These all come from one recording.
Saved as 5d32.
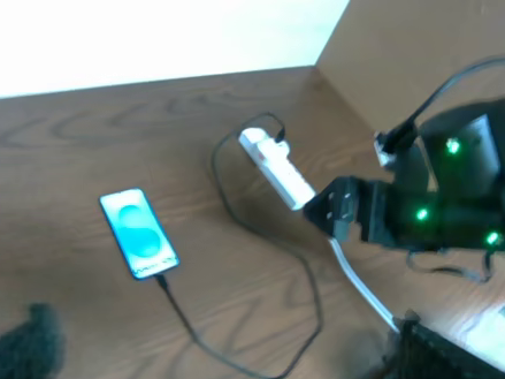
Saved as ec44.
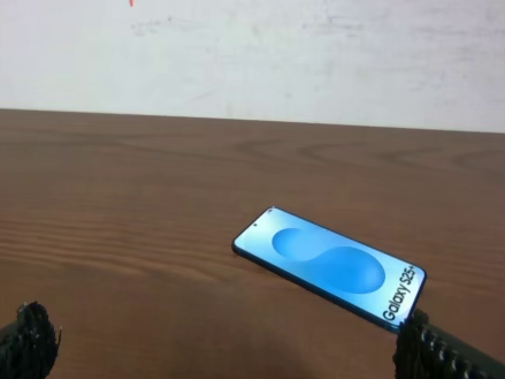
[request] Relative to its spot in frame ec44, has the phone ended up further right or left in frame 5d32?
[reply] Left
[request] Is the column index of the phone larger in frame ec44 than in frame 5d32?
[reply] Yes
